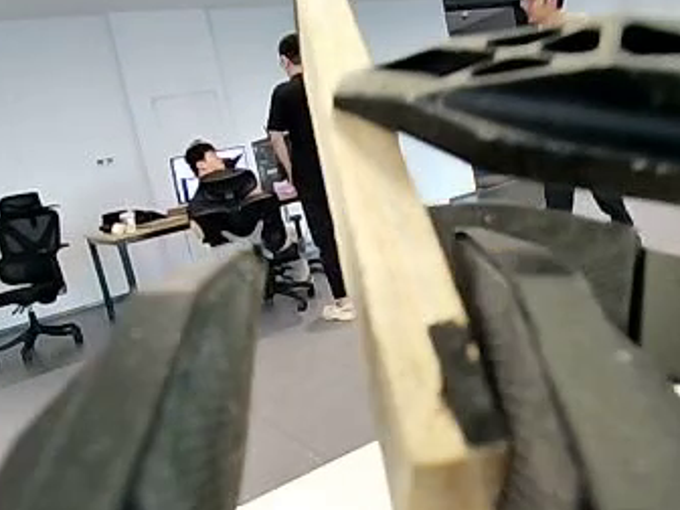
### depth from camera for the leg at pixel [371, 241]
Give it in cm.
around 9.2 cm

### Which of pixel [620, 79] and pixel [407, 421] is at the front, depth-wise?
pixel [407, 421]

### Which one is closer to the lens, pixel [600, 272] or pixel [387, 409], in this image?
pixel [387, 409]

### Length of the straight line joining pixel [387, 409] and pixel [108, 391] in cm?
around 3.5 cm

### From the camera's viewpoint, is pixel [563, 138] closer in than pixel [108, 391]?
no

### Estimate the camera's range to pixel [235, 428]. Give it in cm.
around 7.5 cm

### Not the pixel distance, the real one: how far is the leg at pixel [371, 241] from pixel [407, 421] in cm?
around 2.9 cm

